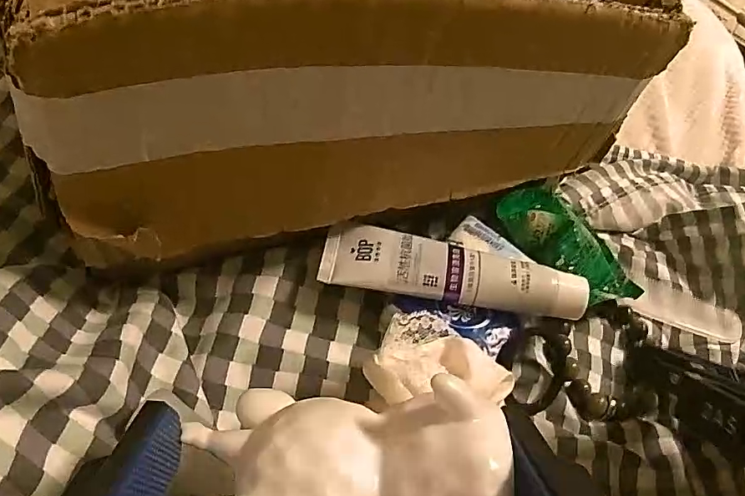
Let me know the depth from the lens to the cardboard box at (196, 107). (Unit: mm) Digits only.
129

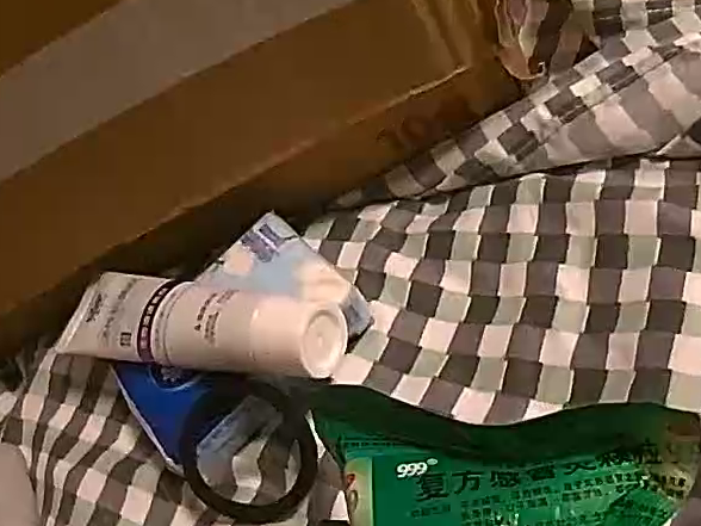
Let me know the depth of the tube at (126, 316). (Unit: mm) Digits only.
210

